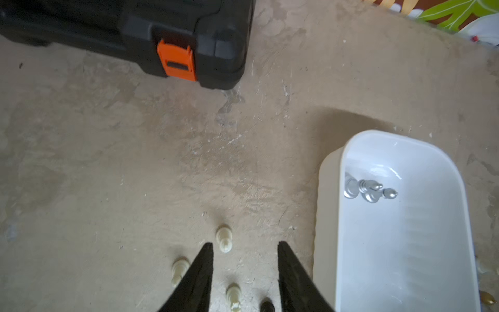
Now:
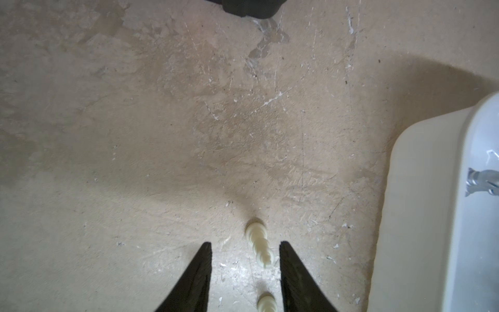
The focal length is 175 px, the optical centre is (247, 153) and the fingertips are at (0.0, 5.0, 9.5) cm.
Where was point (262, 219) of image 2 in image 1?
[229, 224]
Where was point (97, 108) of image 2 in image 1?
[112, 149]
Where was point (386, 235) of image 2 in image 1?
[317, 232]
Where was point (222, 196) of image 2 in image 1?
[199, 208]
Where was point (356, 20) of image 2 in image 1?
[289, 87]
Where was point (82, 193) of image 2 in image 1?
[96, 210]
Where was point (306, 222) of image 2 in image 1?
[261, 225]
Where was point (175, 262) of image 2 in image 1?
[163, 261]
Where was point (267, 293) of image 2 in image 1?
[233, 284]
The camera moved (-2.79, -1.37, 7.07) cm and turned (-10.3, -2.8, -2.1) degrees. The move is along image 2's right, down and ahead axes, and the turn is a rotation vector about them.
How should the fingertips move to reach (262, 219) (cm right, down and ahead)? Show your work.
In image 1: (229, 224)
Lens distortion: small, but non-square pixels can throw off triangulation
Depth by eye ≈ 15.9 cm
Right of the camera ≈ 1.4 cm
Down from the camera ≈ 5.7 cm
Offset = (right, down, depth) - fingertips = (1.4, 5.7, 15.9) - (0.0, 5.0, 9.5) = (1.4, 0.7, 6.4) cm
Between the fingers? no
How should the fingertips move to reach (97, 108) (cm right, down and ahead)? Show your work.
In image 1: (112, 149)
Lens distortion: small
Without the rotation = (112, 149) rotated by (10.3, 2.8, 2.1) degrees = (123, 113)
Shift in x = 123 - 97 = 26 px
Pixels from centre = 123 - 247 = -124 px
Depth = (focal length × move right - pixels from centre × move ahead) / shift = (175 × (-2.79) - (-124) × 7.07) / 26 = (-488.25 - (-876.68)) / 26 = 388.43 / 26 = 14.9 cm
Right of the camera ≈ -12.8 cm
Down from the camera ≈ -3.6 cm
Offset = (right, down, depth) - fingertips = (-12.8, -3.6, 14.9) - (0.0, 5.0, 9.5) = (-12.8, -8.6, 5.4) cm
Between the fingers? no
